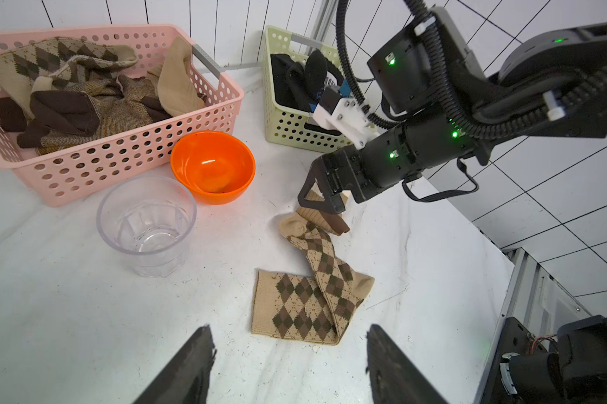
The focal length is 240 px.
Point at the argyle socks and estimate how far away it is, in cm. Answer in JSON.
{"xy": [297, 306], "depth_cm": 30.5}
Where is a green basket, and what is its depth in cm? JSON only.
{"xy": [283, 124], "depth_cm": 42.3}
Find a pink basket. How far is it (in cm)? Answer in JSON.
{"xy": [238, 95], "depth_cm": 36.4}
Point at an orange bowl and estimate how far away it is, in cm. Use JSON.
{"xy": [212, 164], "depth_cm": 36.3}
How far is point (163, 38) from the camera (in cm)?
41.9
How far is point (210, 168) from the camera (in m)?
0.359
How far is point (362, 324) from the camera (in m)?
0.326
